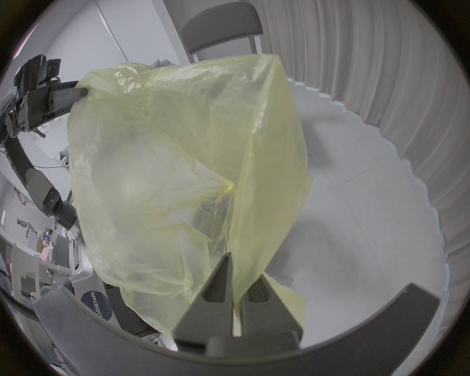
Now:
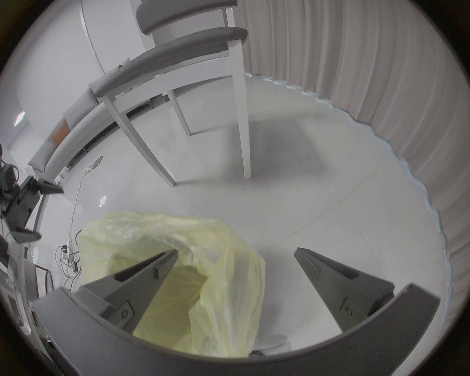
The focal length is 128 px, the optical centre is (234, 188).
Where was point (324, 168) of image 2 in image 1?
[328, 163]
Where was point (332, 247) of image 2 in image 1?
[328, 217]
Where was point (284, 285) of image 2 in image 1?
[293, 238]
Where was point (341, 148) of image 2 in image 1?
[345, 147]
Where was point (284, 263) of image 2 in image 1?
[293, 223]
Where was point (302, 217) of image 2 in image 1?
[307, 195]
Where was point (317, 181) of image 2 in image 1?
[321, 172]
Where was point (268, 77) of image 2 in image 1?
[289, 78]
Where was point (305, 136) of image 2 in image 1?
[316, 137]
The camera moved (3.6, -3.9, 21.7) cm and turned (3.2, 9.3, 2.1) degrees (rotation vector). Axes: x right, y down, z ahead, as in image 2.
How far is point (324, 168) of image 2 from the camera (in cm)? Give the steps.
Match in image 1: (328, 163)
Lens distortion: too large to triangulate
Estimated depth ≈ 45.4 cm
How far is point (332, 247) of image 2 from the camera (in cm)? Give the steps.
Match in image 1: (328, 217)
Lens distortion: too large to triangulate
Estimated depth ≈ 30.5 cm
